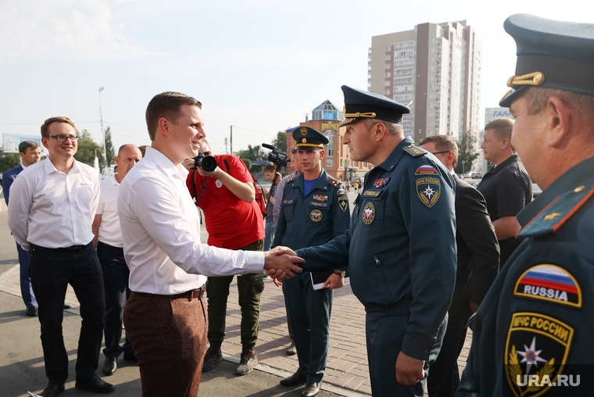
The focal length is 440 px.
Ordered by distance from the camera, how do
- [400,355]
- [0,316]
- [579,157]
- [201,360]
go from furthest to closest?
[0,316], [201,360], [400,355], [579,157]

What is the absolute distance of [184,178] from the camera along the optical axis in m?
2.82

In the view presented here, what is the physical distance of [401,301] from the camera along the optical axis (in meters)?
2.38

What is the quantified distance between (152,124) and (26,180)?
219 centimetres

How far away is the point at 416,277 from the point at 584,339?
1.31m

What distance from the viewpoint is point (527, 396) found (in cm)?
100

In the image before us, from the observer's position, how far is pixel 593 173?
1.06 meters

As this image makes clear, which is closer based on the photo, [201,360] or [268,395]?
[201,360]

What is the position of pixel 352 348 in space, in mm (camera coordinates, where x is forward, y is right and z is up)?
(4836, 605, -1651)

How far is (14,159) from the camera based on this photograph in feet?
230

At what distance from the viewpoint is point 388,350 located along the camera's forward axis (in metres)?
2.36

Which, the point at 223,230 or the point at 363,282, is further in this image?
the point at 223,230

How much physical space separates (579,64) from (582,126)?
0.53 feet

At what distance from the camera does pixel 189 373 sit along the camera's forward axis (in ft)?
8.18

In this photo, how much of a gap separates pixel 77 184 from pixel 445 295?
369 cm

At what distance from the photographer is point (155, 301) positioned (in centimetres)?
247

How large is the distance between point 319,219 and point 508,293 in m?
3.24

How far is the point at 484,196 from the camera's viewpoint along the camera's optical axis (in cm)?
392

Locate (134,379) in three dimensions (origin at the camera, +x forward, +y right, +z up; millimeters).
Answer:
(4305, -1584, -1767)

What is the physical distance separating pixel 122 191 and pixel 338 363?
9.69 feet

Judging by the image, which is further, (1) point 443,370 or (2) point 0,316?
(2) point 0,316

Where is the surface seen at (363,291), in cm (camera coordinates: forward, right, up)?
(250, 38, -53)

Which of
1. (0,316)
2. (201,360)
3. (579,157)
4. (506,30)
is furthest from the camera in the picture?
(0,316)
